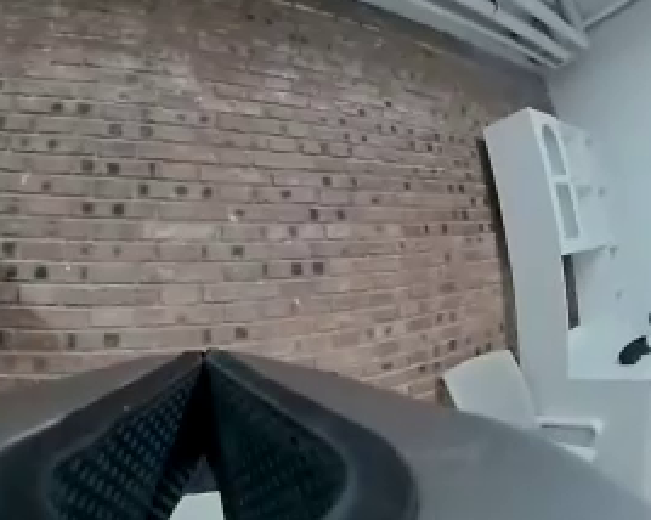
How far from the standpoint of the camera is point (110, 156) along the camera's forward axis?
0.850 m

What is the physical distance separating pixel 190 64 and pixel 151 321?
81.7 cm

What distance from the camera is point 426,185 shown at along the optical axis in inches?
61.65

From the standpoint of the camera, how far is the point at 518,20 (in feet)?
5.937

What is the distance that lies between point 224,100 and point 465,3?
1402 mm

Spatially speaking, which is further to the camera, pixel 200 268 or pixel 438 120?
pixel 438 120

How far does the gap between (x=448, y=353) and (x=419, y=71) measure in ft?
4.125

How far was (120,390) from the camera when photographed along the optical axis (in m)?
0.082

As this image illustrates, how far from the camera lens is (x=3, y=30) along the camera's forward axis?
643mm

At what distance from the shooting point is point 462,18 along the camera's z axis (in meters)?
1.722

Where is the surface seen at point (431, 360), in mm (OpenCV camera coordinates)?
(411, 390, 1488)

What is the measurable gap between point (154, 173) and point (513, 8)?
213.8cm

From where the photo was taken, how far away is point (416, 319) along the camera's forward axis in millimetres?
1458

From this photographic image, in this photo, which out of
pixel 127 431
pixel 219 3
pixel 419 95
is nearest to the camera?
pixel 127 431

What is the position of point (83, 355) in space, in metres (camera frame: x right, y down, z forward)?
(-0.585, 0.277, 0.801)

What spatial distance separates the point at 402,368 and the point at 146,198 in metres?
1.064

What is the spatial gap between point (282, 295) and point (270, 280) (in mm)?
61

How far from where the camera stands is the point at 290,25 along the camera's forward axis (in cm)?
125.2

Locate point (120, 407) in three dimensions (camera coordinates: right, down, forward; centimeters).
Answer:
(-4.3, 3.5, 7.3)

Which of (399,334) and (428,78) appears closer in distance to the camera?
(399,334)

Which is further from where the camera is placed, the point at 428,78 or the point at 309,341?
the point at 428,78

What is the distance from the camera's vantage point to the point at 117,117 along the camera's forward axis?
0.862m

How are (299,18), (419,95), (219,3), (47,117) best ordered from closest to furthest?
(47,117) → (219,3) → (299,18) → (419,95)
